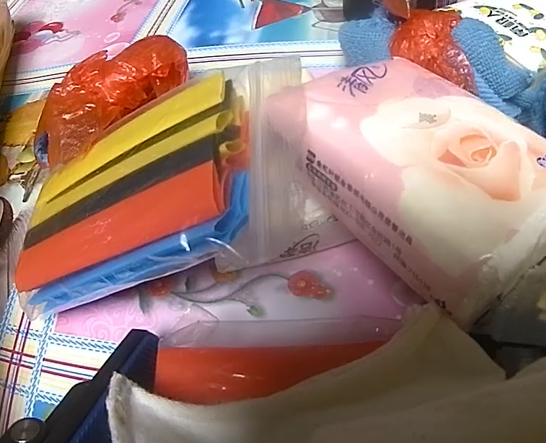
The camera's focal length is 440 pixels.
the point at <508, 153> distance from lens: 9.5 cm
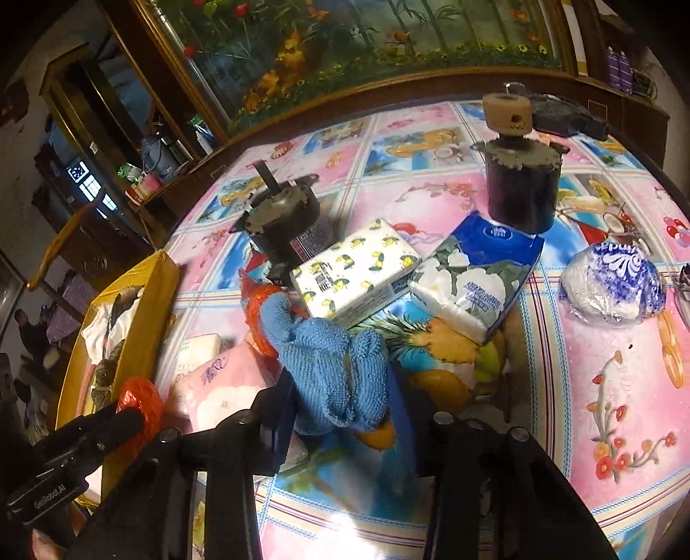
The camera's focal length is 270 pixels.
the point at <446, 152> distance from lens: 25.6 cm
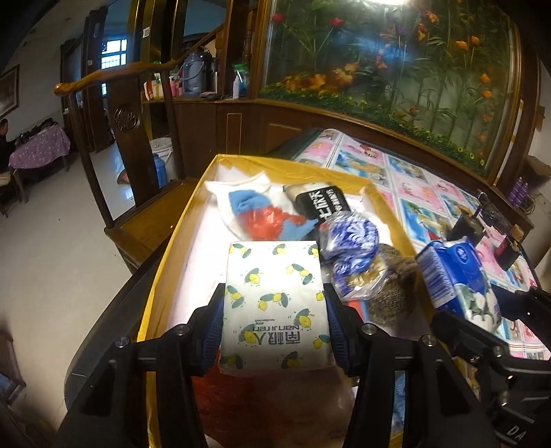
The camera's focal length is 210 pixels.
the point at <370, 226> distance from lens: 17.2 cm
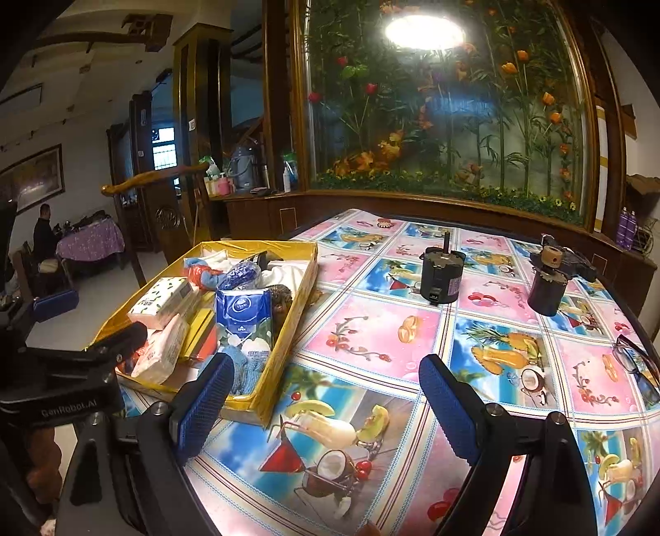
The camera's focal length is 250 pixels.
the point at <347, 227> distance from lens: 64.2 cm
